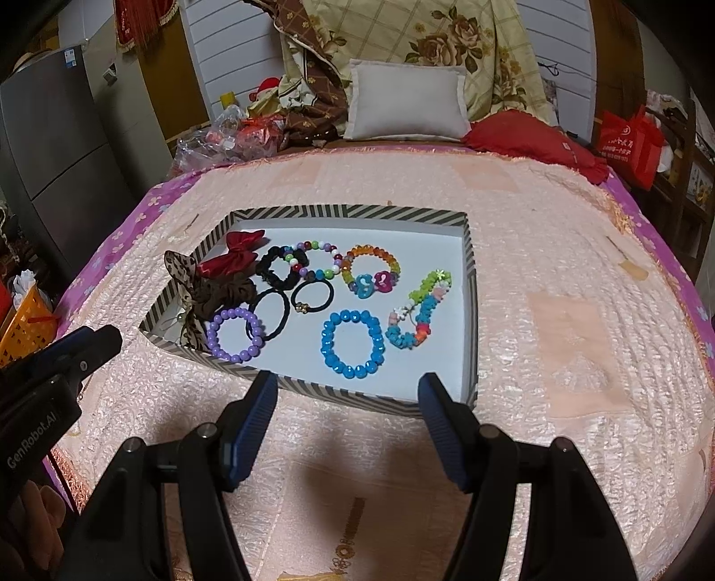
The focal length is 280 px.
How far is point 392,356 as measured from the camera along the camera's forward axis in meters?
0.219

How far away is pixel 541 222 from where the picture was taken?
310 millimetres

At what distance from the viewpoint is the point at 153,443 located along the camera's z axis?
7.41 inches

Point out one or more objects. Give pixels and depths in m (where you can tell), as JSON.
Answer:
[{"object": "blue bead bracelet", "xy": [353, 343]}, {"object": "shallow striped box", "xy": [348, 396], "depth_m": 0.174}, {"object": "red bow", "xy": [235, 255], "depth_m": 0.315}, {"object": "purple bead bracelet", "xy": [235, 332]}]

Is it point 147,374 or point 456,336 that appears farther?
point 147,374

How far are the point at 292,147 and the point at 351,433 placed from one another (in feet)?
2.987

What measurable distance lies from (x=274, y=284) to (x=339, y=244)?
0.095 metres

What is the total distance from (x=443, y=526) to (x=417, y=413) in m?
0.086

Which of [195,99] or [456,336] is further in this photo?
[195,99]

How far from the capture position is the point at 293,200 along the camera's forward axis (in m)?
0.440

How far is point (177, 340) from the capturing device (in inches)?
10.39

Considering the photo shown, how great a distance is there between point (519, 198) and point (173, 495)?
0.579 m

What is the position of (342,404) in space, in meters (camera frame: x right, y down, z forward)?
(-0.002, 0.073, 0.194)

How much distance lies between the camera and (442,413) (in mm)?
87

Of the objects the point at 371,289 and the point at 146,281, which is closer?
the point at 371,289

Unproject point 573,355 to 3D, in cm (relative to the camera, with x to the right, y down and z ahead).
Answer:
(20.9, 4.6, 18.3)

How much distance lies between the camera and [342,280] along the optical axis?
0.284 meters

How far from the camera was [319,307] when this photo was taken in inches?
10.32
